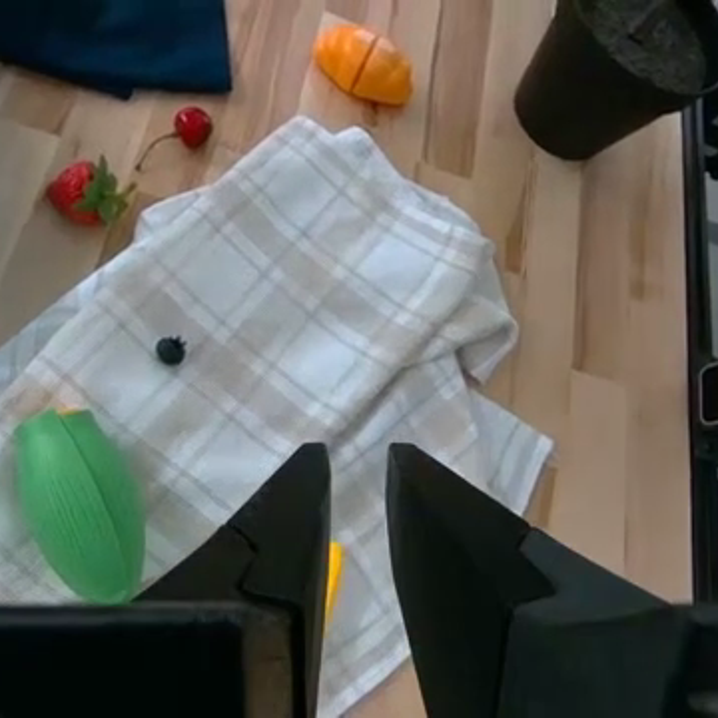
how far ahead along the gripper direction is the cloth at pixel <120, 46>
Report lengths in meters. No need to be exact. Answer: 0.35 m
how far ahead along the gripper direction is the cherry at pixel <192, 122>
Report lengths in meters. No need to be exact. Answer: 0.32 m
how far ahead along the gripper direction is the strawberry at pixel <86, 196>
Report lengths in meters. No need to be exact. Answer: 0.27 m
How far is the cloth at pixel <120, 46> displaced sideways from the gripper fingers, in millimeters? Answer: left: 129 mm
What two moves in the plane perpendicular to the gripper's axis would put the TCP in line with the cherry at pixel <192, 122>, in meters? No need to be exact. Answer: left: 0.08 m, up: 0.06 m
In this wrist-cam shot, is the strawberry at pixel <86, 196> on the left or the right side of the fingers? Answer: left
